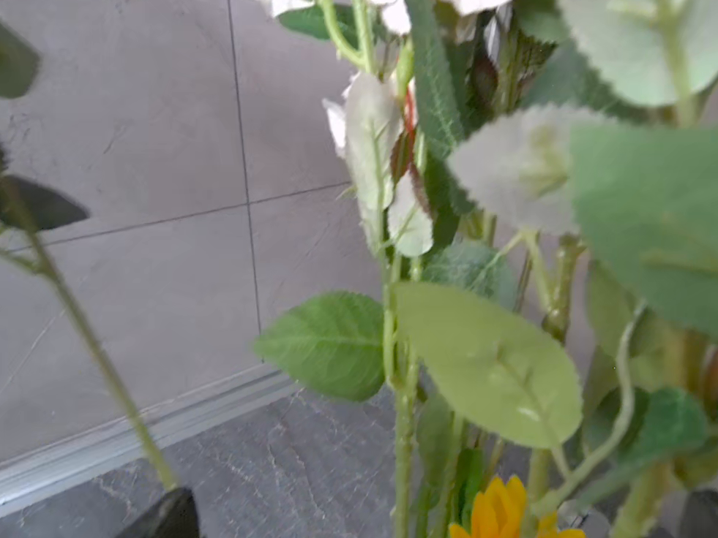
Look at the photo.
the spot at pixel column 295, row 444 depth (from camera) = 512 mm
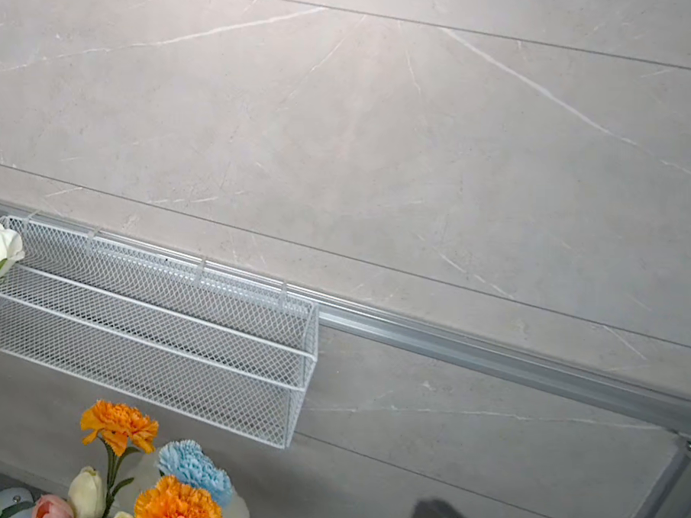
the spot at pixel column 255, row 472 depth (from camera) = 762 mm
